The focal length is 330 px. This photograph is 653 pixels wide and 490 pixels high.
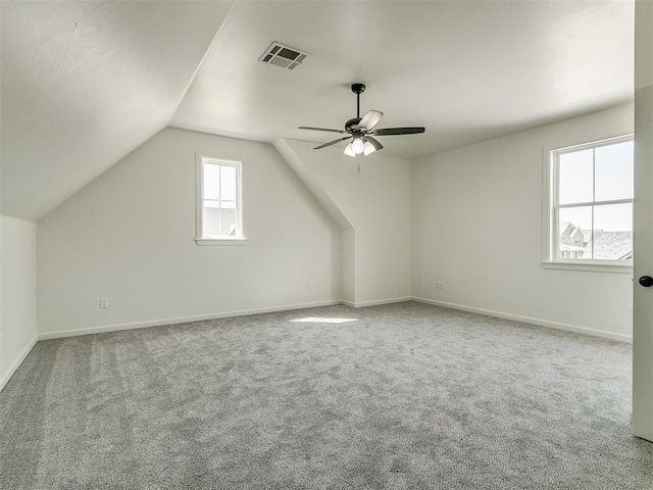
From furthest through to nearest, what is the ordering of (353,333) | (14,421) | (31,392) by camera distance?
(353,333), (31,392), (14,421)

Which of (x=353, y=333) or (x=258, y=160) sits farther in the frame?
(x=258, y=160)

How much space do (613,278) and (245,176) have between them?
491 centimetres

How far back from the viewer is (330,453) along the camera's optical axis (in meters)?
1.74

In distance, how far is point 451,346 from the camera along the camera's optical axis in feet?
11.5

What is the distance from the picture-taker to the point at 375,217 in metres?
5.96

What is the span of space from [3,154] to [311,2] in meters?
1.96

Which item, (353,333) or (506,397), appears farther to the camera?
(353,333)

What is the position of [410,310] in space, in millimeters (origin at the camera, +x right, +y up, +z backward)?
(1359, -1062, -5359)

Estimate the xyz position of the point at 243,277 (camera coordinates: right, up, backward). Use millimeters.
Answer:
(-1266, -489, -5055)

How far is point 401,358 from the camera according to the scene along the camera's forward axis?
3.16 metres

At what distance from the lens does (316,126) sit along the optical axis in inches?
174

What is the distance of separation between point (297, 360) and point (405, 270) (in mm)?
3747

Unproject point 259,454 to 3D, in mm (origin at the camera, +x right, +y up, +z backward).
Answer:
(-349, -1096, -1736)

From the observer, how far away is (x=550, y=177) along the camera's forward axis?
4.35 m

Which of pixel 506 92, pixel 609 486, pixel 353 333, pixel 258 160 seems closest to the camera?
pixel 609 486

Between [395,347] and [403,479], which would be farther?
[395,347]

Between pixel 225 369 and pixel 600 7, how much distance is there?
3.81 meters

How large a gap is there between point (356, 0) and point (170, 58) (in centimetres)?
128

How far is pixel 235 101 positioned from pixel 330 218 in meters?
2.75

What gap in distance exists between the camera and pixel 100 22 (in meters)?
1.41

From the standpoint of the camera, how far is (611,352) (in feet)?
10.9

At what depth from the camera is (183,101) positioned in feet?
11.9
